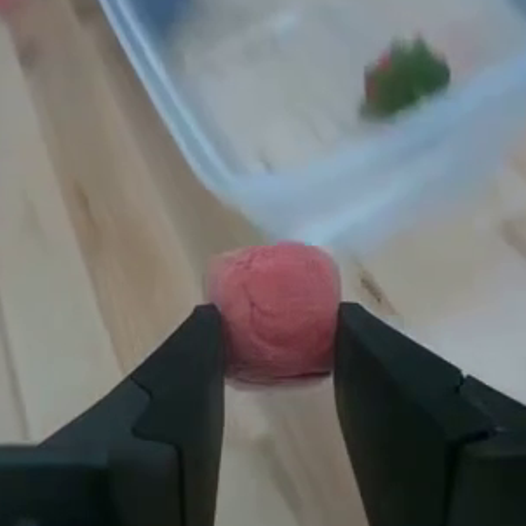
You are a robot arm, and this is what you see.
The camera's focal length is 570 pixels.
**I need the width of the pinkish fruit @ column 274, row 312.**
21 mm.

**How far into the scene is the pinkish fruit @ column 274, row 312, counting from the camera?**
102 mm.

